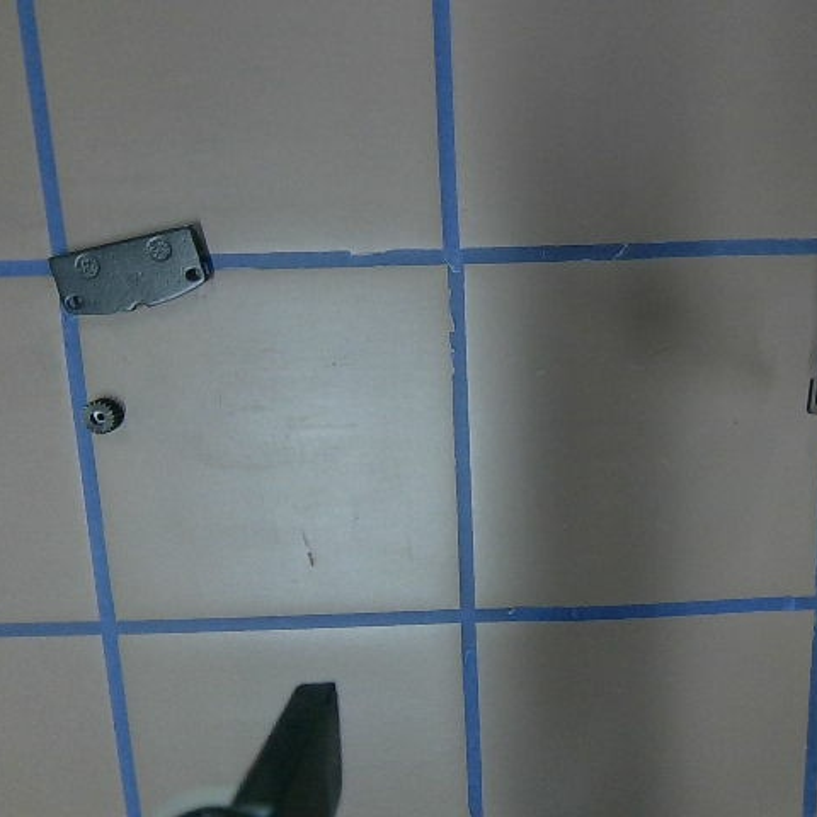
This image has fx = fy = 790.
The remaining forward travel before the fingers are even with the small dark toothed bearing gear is 33.4 cm.
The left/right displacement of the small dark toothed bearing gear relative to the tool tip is 26.9 cm left.
